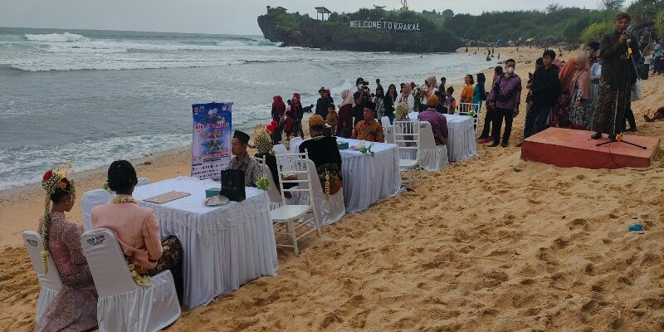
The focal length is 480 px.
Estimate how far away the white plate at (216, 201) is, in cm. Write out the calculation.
Edge pixels: (204, 202), (228, 199)
Actual size ~ 20.9 cm
Apparent size = sqrt((228 - 204)**2 + (202 - 199)**2) = 24 px
Distance = focal length * actual size / apparent size = 480 * 20.9 / 24 = 418.0 cm
